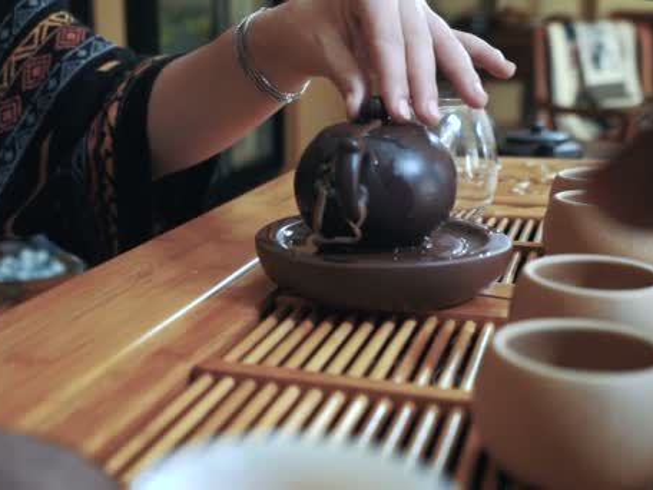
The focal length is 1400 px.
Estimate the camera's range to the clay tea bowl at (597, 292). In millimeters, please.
Approximately 633 mm.
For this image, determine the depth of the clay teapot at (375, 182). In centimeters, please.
Approximately 73.4 cm.
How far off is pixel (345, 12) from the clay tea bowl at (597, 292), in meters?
Approximately 0.302 m.
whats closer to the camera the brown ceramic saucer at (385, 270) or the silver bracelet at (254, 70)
The brown ceramic saucer.
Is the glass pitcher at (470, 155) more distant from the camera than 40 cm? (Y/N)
Y.
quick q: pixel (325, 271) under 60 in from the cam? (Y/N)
Y.
